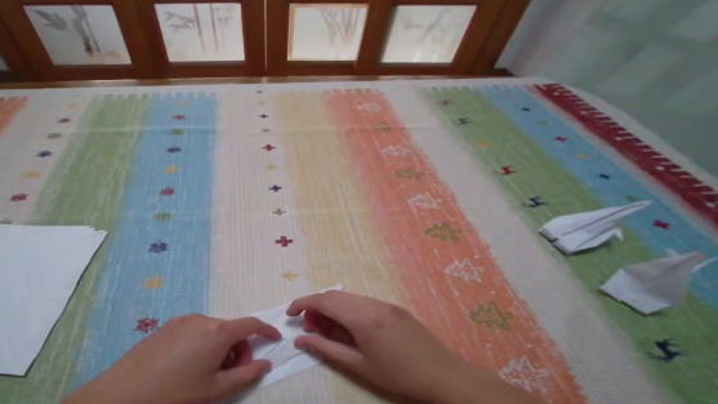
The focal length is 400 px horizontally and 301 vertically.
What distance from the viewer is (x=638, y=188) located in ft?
2.216

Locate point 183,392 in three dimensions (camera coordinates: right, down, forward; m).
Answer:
(-0.121, 0.177, 0.253)

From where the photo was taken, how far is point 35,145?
21.29 inches

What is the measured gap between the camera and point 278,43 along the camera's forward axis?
2.146 metres

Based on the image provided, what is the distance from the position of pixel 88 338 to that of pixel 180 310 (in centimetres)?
9.1

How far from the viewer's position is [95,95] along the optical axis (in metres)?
0.680

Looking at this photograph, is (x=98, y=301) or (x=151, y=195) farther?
(x=151, y=195)

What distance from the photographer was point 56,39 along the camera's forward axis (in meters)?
1.819

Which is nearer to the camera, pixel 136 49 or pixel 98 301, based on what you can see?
pixel 98 301

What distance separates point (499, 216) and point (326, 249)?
240 millimetres

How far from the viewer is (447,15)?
2159mm

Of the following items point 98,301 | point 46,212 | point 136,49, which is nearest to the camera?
point 98,301

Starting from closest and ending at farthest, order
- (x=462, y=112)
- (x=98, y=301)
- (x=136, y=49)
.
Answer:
1. (x=98, y=301)
2. (x=462, y=112)
3. (x=136, y=49)

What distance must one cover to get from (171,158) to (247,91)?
11.28 inches

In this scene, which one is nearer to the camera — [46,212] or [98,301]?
[98,301]

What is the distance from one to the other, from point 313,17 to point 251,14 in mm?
306

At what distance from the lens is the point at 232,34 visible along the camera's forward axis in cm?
199.8

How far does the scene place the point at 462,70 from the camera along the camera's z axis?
2499mm

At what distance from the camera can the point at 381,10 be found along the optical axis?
203.7 cm

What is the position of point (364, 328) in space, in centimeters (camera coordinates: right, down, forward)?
(0.3, 13.1, 31.6)

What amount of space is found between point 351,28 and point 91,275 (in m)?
2.179

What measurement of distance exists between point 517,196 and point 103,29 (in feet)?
7.141

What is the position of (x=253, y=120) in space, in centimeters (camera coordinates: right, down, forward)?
(-18.3, -18.6, 67.5)
